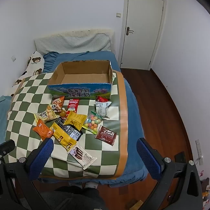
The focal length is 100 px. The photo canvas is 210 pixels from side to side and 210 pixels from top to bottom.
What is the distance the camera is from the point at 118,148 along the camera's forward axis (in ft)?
1.601

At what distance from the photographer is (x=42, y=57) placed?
1.388 m

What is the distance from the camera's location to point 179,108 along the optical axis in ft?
4.679

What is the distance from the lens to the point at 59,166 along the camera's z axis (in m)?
0.439

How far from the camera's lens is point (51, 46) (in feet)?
4.794

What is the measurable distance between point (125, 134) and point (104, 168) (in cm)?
22.0

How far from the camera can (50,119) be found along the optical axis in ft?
1.708

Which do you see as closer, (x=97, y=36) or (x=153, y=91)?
(x=97, y=36)

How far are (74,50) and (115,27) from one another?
0.869 m

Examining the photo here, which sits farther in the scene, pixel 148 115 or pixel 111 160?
pixel 148 115

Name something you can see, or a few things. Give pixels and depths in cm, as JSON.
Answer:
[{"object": "floor", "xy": [165, 113], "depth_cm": 155.4}]

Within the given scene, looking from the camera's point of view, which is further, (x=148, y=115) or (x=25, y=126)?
(x=148, y=115)

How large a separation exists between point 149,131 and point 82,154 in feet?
3.877

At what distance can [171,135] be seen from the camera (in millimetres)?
1314

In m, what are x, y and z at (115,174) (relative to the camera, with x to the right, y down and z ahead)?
(0.074, 0.397, 0.477)

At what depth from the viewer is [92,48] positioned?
163.6cm

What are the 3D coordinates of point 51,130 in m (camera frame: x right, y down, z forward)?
(-0.297, 0.140, 0.490)

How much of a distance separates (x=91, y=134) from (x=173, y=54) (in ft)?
6.275
